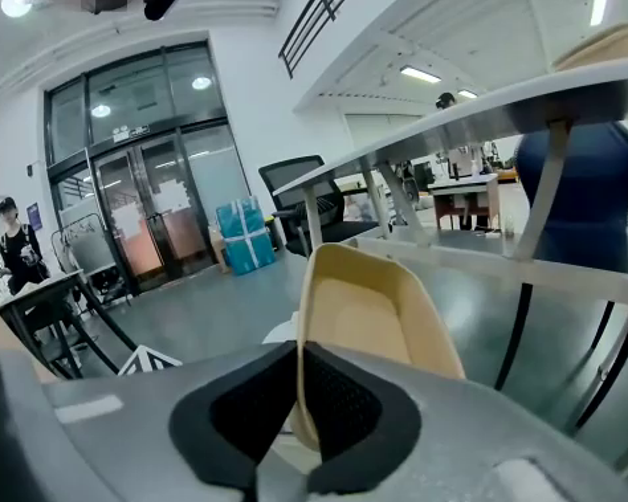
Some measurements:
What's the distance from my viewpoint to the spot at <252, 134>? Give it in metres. 2.939 m
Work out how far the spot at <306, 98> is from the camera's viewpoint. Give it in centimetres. 285.3 cm
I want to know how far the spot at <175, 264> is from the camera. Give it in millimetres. 2974 mm
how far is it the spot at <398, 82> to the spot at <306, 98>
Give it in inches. 80.0 in
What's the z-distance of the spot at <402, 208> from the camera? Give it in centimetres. 59.1 cm
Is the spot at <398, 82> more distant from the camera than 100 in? Yep
